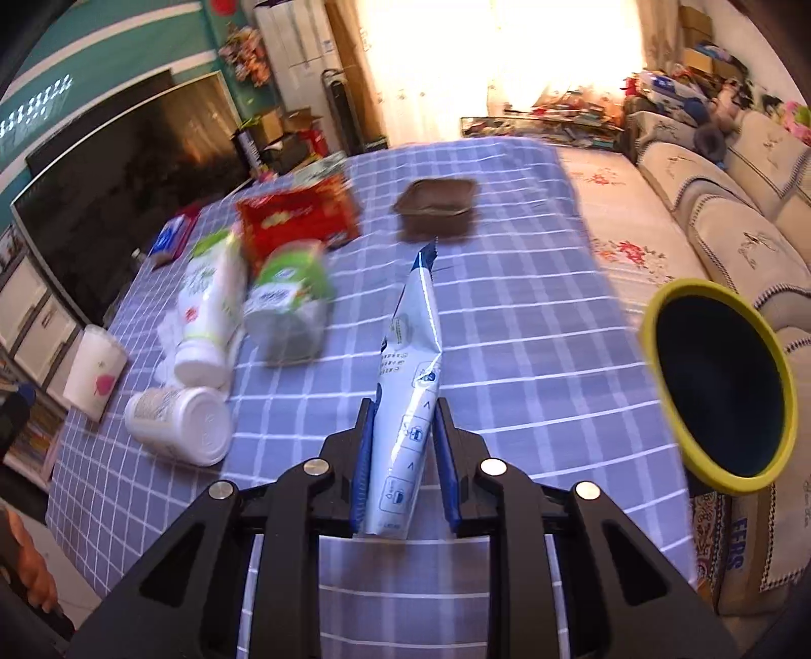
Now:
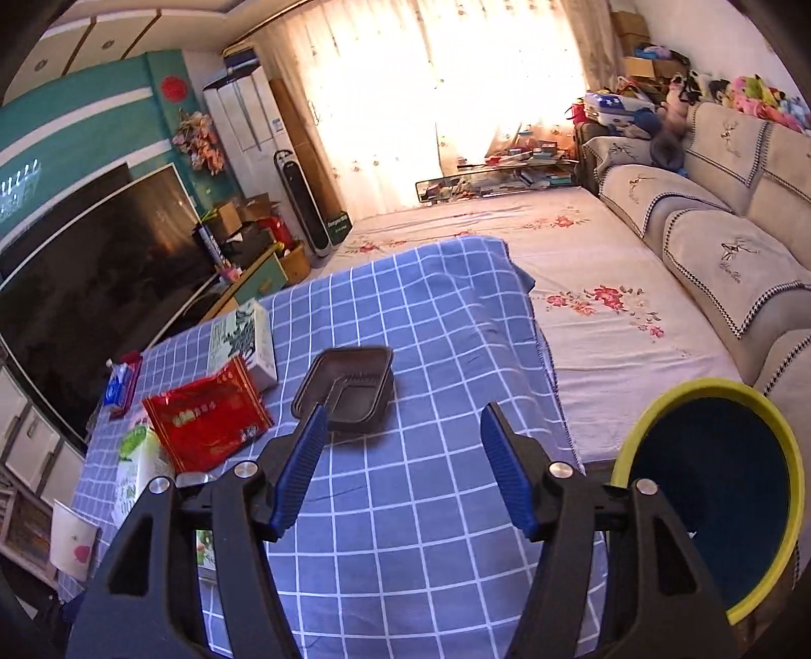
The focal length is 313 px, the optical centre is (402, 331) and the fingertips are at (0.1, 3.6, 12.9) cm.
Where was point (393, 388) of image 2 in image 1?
[472, 214]
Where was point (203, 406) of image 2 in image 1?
[298, 209]
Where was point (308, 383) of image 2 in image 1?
[406, 196]
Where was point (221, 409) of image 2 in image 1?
[313, 216]
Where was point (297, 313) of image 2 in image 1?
[379, 168]
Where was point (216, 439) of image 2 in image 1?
[303, 240]
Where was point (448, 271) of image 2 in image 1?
[514, 157]
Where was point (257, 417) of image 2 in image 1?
[346, 227]
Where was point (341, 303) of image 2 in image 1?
[421, 163]
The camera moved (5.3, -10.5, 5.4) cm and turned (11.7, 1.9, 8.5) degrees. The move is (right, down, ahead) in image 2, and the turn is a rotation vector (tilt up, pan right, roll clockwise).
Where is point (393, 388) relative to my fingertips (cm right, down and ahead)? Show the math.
Match in image 1: (472, 214)
Lens distortion: too large to triangulate
Depth by eye ~ 24.2 cm
Right of the camera = (x - centre x) * depth / focal length = (393 - 402) * 24.2 / 313 = -0.7 cm
Down from the camera = (y - centre y) * depth / focal length = (388 - 331) * 24.2 / 313 = 4.4 cm
Offset = (right, down, depth) - fingertips = (-0.7, 4.4, 24.2) - (0.1, 3.6, 12.9) = (-0.8, 0.8, 11.3) cm
Would the fingertips close on that exact spot? no
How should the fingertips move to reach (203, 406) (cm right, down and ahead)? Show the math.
Match in image 1: (298, 209)
Lens distortion: too large to triangulate
Depth by eye ~ 22.3 cm
Right of the camera ~ -17.1 cm
Down from the camera ~ 6.4 cm
Offset = (right, down, depth) - fingertips = (-17.1, 6.4, 22.3) - (0.1, 3.6, 12.9) = (-17.2, 2.8, 9.4) cm
Would the fingertips close on that exact spot? no
